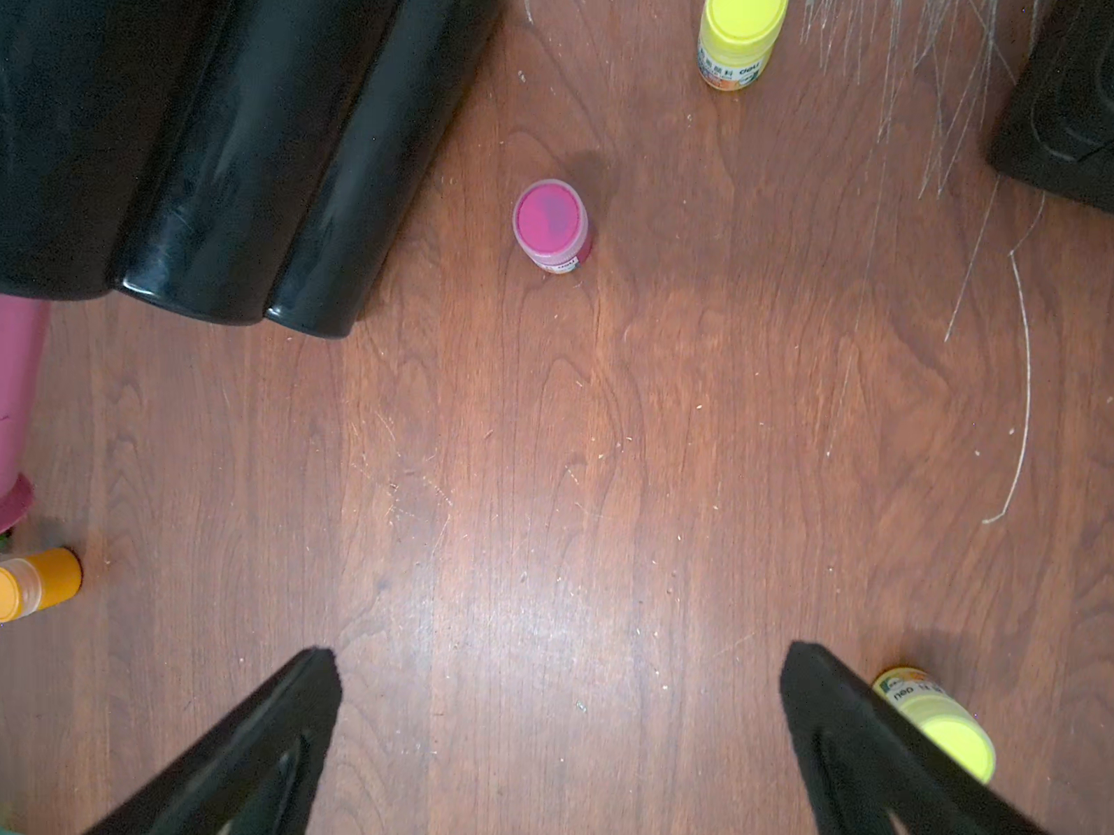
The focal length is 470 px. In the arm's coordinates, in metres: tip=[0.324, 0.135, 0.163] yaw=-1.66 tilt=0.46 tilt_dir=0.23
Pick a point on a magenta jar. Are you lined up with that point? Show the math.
Magenta jar: pixel (551, 224)
Spot straight below the gripper: (616, 507)
Offset right in the image ≈ -0.027 m
Offset up in the image ≈ 0.125 m
Image right, in the arm's axes = (cos(yaw), sin(yaw)) = (cos(-1.66), sin(-1.66)) = (-0.089, -0.996)
Image up, in the arm's axes = (-sin(yaw), cos(yaw)) = (0.996, -0.089)
Move = offset right × image right + offset up × image up = -0.027 × (-0.089, -0.996) + 0.125 × (0.996, -0.089) = (0.127, 0.016) m
New position = tip + move = (0.324, 0.135) + (0.127, 0.016) = (0.451, 0.151) m
Length of the move = √(0.127² + 0.016²) = 0.128 m
Lined up (within 0.02 m)? 0.128 ≥ 0.02, so no
